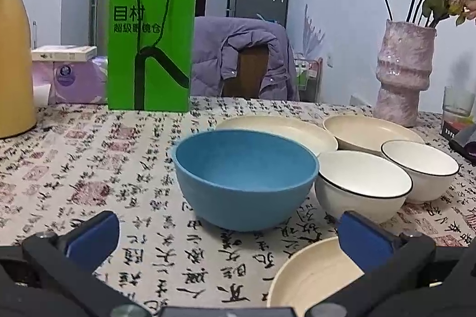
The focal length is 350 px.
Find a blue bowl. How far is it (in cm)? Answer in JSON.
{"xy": [268, 166], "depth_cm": 40.9}
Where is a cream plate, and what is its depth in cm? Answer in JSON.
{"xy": [319, 270], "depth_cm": 28.4}
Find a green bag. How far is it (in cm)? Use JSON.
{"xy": [150, 13], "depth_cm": 64.7}
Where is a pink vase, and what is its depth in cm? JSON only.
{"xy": [406, 54], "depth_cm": 68.4}
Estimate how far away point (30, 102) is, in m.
0.549
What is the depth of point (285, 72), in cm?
133.3
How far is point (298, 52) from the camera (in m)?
2.763
